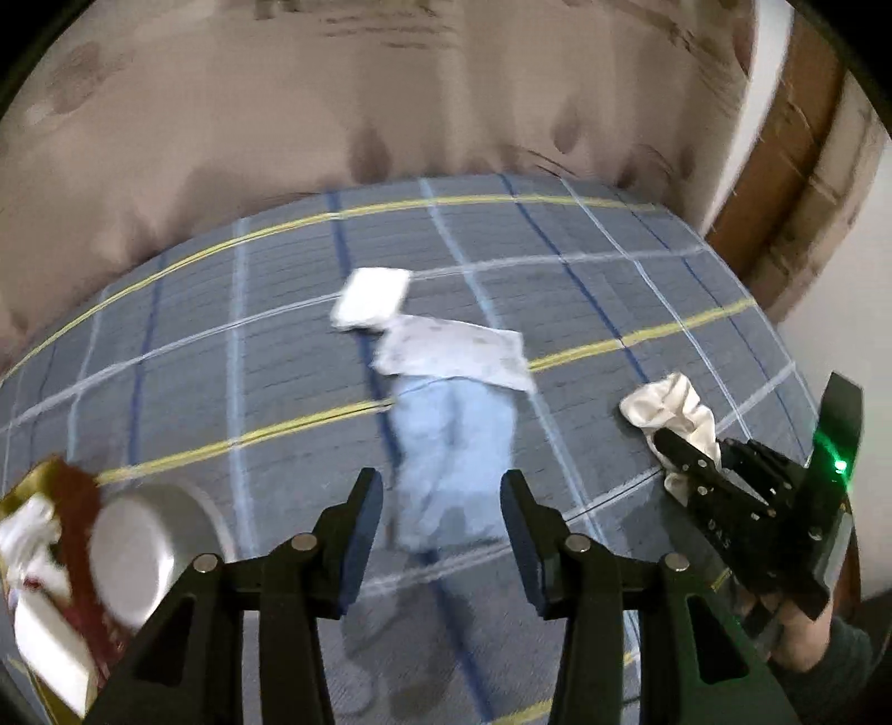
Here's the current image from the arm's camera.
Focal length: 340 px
Query: Distance of the blue towel from the lens? A rough figure will do.
Result: 215 mm
Query: What's the grasp width for the blue towel? A rough figure will do.
Result: 69 mm
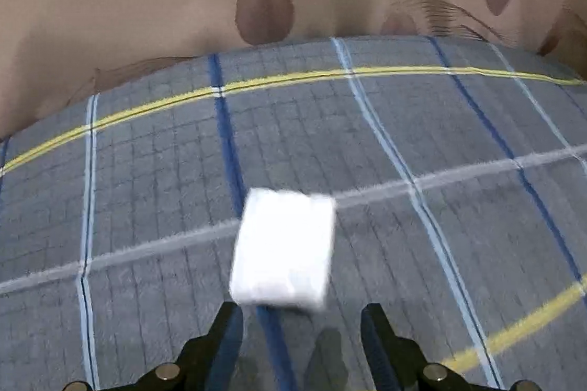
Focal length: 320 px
Query: Distance of the white cloth at (286, 229) from the lens? A rough figure will do.
Result: 155 mm
Query: What's the grasp width for the white cloth at (286, 229)? A rough figure will do.
Result: 46 mm
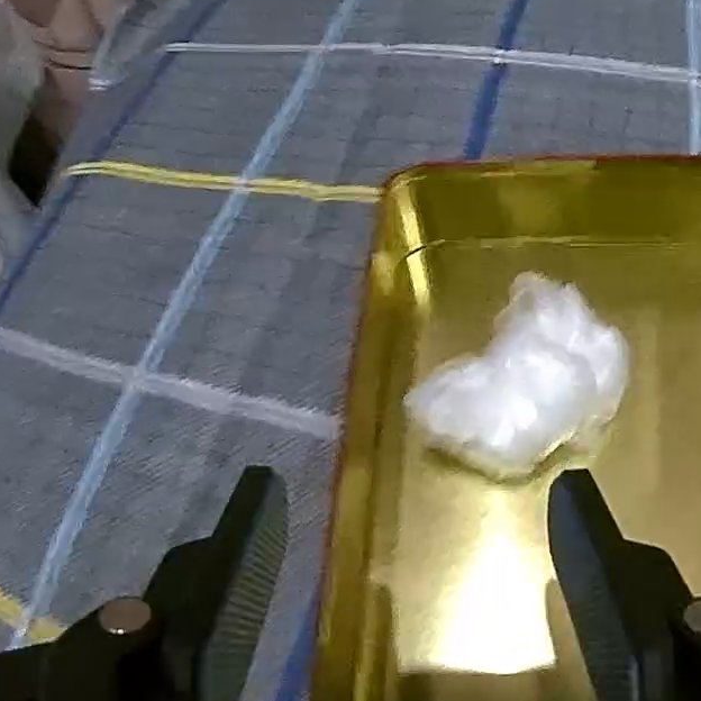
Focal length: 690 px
Query: Distance of the white cloth at (548, 382) from the lens? A rough figure will do.
Result: 207 mm
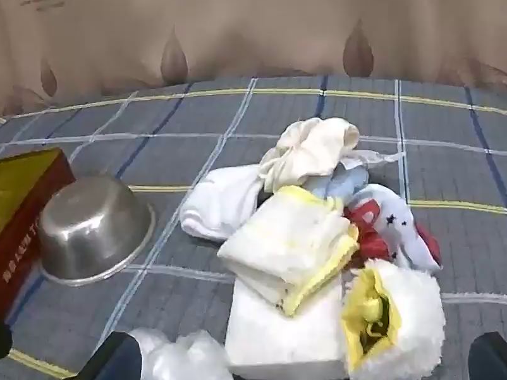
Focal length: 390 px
Query: Distance of the cloth at (298, 239) from the lens? A rough figure will do.
Result: 237 mm
